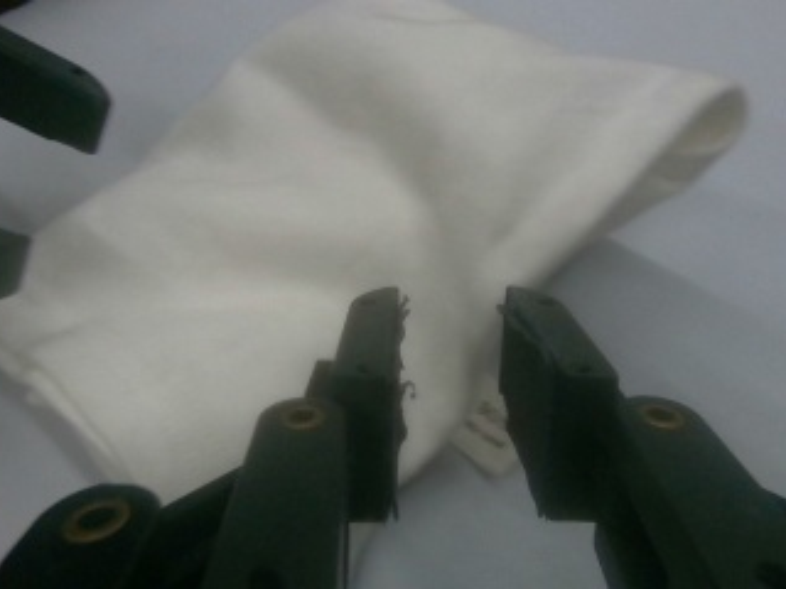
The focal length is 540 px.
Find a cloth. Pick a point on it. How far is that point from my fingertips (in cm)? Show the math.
Where the fingertips would meet: at (446, 336), depth ≈ 11.2 cm
Cloth: at (411, 153), depth ≈ 12.7 cm
Forward = object depth − fingertip depth = 12.7 − 11.2 = 1.5 cm
Right of the fingertips ≈ -0.7 cm
Down from the fingertips ≈ -4.3 cm
Distance = √(forward² + right² + down²) = √(1.5² + (-0.7)² + (-4.3)²) = 4.6 cm
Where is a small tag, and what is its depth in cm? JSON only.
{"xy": [482, 442], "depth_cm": 13.9}
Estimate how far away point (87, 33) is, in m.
0.268
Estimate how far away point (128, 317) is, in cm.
12.5
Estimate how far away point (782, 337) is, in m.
0.149
